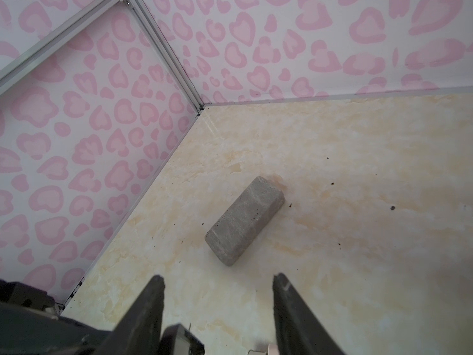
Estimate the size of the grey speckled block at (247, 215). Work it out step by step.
Physical size ≈ 15.6 cm
Edges: (215, 254), (273, 185)
Apparent size = √((273 − 215)² + (254 − 185)²) = 90 px
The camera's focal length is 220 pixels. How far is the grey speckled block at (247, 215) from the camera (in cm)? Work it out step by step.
Distance = focal length × physical size ÷ apparent size = 220 × 15.6 ÷ 90 = 38.1 cm
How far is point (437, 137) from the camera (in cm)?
34.8
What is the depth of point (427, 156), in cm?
33.8
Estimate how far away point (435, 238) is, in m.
0.277
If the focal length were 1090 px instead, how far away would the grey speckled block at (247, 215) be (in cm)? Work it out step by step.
Distance = focal length × physical size ÷ apparent size = 1090 × 15.6 ÷ 90 = 188.9 cm
